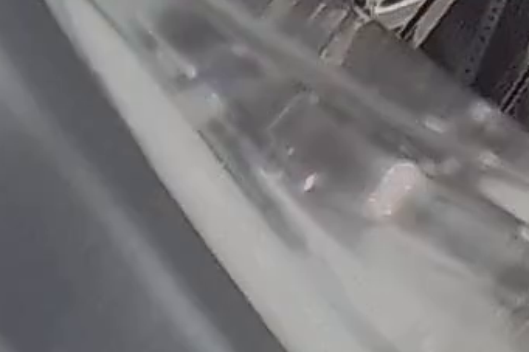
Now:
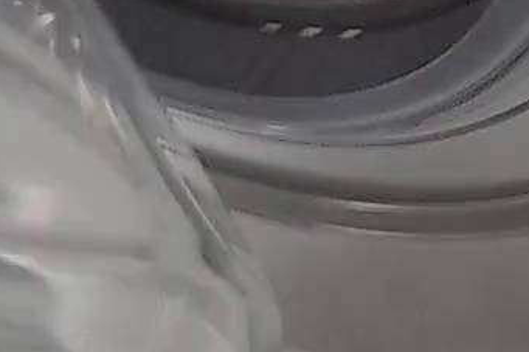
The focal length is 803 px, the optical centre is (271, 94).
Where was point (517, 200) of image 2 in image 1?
out of view
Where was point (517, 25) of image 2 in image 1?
out of view
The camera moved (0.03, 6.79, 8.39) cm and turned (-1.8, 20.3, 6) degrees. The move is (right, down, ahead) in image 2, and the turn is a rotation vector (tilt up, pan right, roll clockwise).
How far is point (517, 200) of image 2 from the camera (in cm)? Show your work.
Same point in image 1: out of view, so can't triangulate
Estimated depth: about 30.2 cm
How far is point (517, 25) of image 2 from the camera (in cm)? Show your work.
Same point in image 1: out of view, so can't triangulate
Estimated depth: about 22.8 cm
